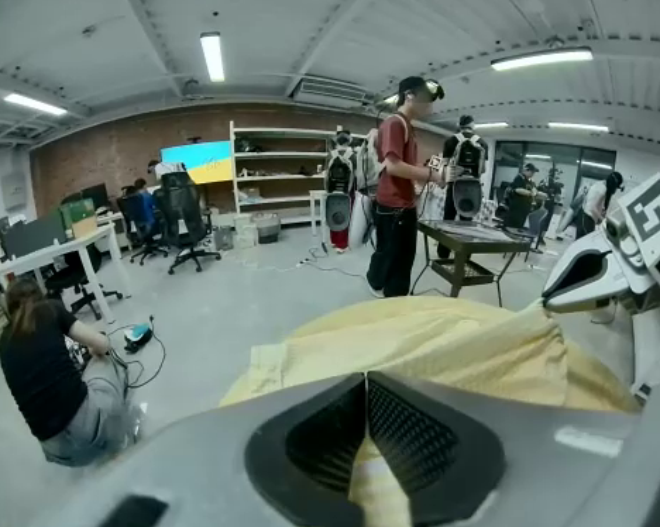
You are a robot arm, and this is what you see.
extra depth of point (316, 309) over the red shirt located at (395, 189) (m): 0.5
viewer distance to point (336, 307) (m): 1.7
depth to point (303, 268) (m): 2.4
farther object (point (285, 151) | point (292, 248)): point (285, 151)
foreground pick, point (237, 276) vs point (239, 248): point (237, 276)
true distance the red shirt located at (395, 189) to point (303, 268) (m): 1.5
